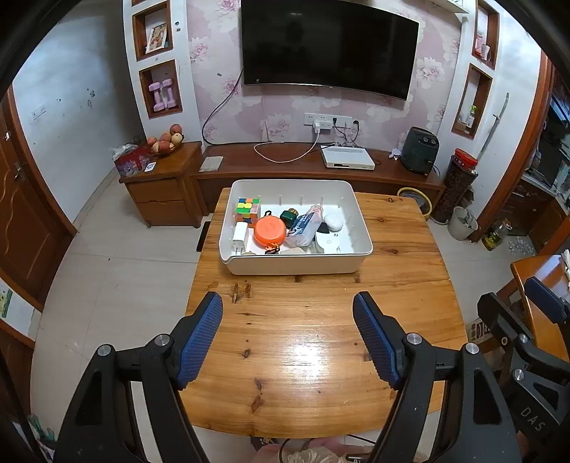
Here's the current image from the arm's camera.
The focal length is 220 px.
**Check this for me: is the orange round case located at (269, 230) wider than 32 mm?
A. No B. Yes**
B. Yes

**With respect to the white charger block located at (239, 240), what is the relative position of the orange round case located at (269, 230) along the camera's left/right, up/down and forward/back axes?
A. 66 mm right / 24 mm down / 22 mm forward B. 66 mm left / 24 mm up / 22 mm forward C. 66 mm right / 24 mm up / 22 mm forward D. 66 mm left / 24 mm down / 22 mm forward**
C. 66 mm right / 24 mm up / 22 mm forward

**To put the wooden worktop located at (321, 342) at the dark green small box located at (289, 216), which way in the frame must it move? Choose up or down.
A. up B. down**
A. up

